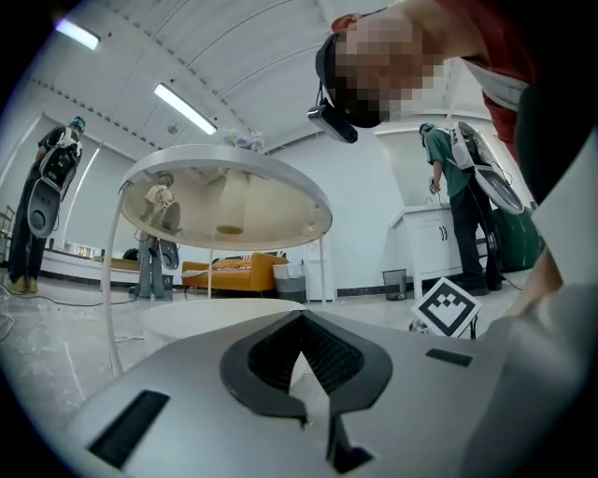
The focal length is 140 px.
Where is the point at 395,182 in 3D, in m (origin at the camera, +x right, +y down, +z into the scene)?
(1.313, -0.812, 1.608)

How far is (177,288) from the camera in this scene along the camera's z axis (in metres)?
2.364

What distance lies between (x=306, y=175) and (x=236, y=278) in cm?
184.6

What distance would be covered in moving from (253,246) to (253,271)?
0.794 metres

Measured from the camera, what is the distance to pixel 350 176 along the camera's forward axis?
6.141 ft

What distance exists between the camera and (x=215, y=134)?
83.74 inches

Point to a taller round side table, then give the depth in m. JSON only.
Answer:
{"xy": [224, 196], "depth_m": 0.250}

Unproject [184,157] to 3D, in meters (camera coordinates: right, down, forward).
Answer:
(-0.139, -0.103, 0.127)

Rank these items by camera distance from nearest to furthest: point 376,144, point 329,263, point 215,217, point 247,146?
point 215,217 → point 247,146 → point 329,263 → point 376,144

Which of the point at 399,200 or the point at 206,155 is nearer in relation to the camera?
the point at 206,155

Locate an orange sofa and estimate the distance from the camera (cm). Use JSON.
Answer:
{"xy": [234, 273], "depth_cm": 148.0}

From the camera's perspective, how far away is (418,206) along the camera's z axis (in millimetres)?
1041

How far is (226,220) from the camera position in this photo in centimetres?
37.4

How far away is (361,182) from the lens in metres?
1.798

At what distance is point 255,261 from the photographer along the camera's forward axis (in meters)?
1.384

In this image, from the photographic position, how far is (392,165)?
1826mm

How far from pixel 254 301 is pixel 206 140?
3328 mm

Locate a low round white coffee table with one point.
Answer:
(201, 316)

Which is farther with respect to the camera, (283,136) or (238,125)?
(283,136)

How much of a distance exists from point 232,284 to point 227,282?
0.277ft

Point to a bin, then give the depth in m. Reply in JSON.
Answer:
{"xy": [394, 283], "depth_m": 1.097}
